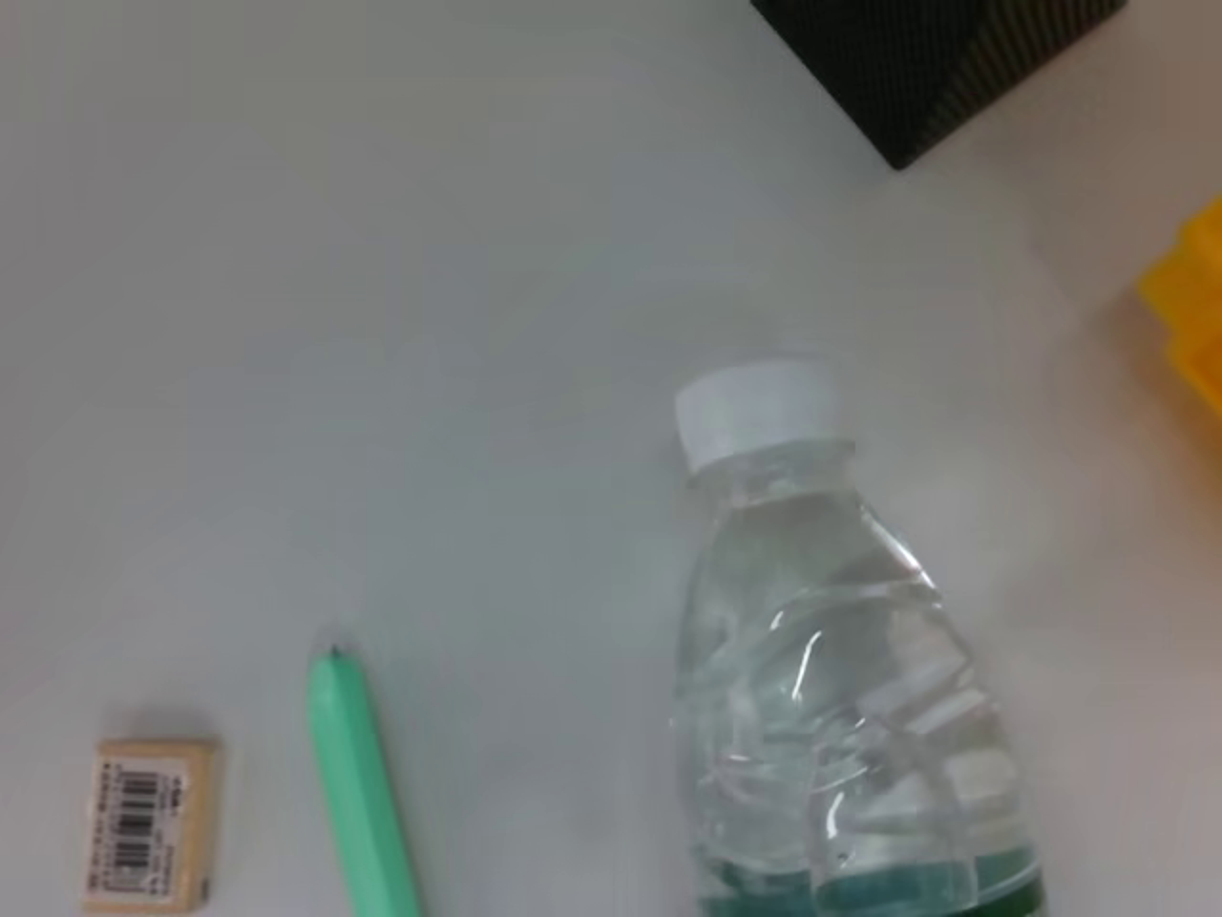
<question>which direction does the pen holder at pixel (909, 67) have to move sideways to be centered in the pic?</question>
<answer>left</answer>
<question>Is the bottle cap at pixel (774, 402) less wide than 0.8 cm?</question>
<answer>no</answer>
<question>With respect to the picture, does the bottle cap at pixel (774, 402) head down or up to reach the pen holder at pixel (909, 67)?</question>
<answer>up</answer>
